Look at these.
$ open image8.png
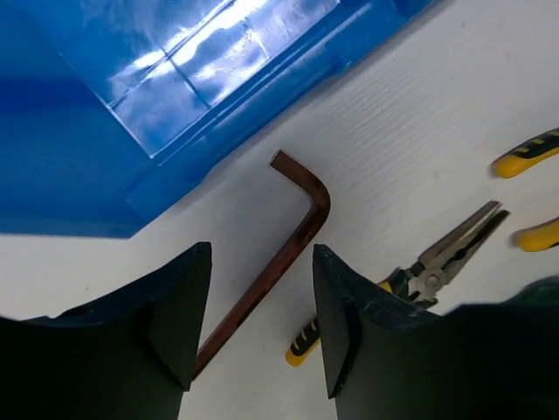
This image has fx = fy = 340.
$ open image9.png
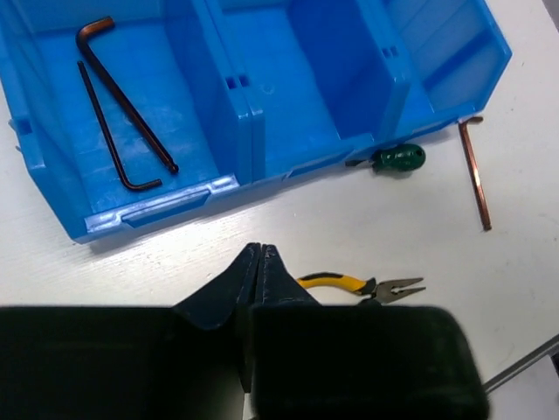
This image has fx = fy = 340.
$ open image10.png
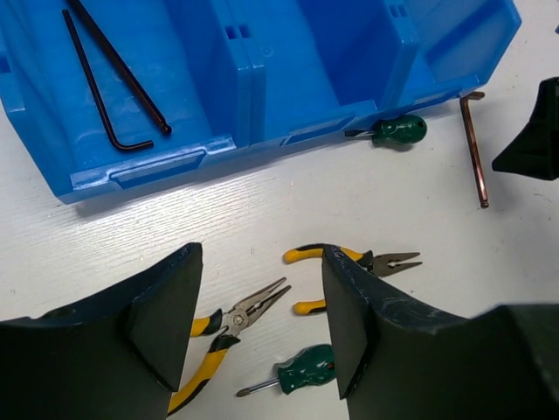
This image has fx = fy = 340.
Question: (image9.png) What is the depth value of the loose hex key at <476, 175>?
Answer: 452 mm

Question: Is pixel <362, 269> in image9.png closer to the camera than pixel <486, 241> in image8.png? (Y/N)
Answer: N

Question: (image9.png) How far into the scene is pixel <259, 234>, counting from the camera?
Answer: 356 mm

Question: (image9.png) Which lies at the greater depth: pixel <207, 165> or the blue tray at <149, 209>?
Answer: pixel <207, 165>

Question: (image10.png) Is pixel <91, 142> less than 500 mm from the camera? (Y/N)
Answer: Y

